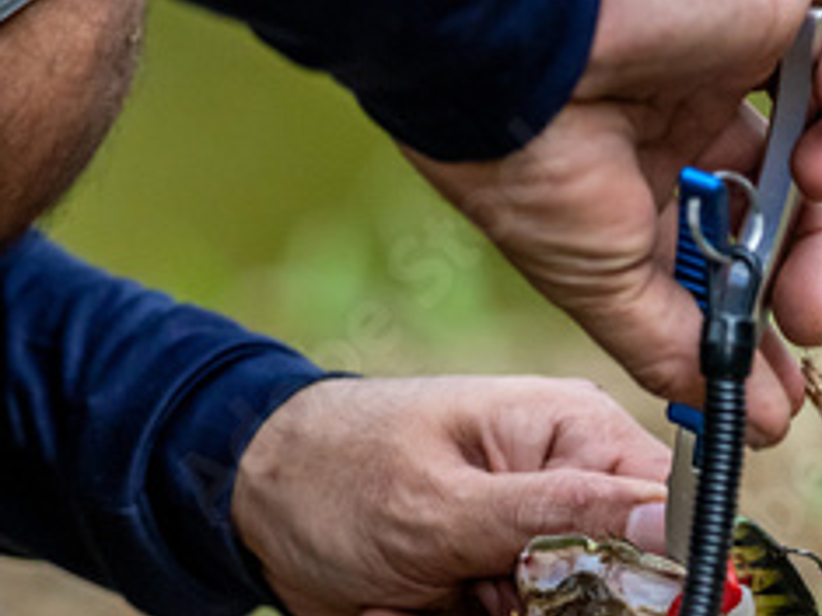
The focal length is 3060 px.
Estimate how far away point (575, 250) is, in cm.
78.0
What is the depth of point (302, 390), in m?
0.989
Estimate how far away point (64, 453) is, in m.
1.052
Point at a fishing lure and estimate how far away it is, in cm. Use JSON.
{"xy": [778, 586], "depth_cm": 82.9}
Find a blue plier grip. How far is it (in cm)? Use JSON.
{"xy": [697, 264], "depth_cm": 78.6}
